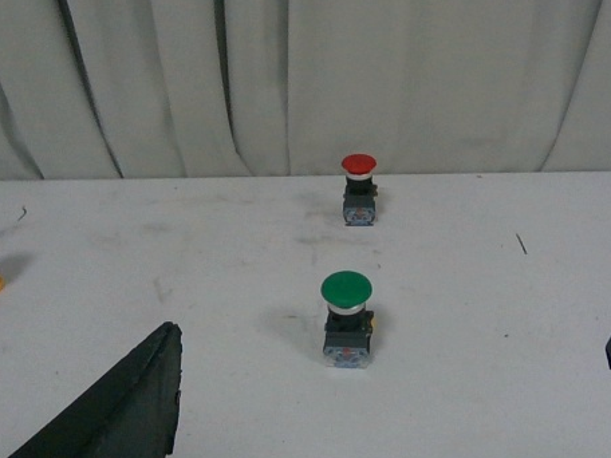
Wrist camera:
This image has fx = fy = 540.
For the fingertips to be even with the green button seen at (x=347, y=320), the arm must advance 237 millimetres.
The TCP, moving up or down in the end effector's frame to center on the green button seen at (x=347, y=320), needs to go 215 millimetres down.
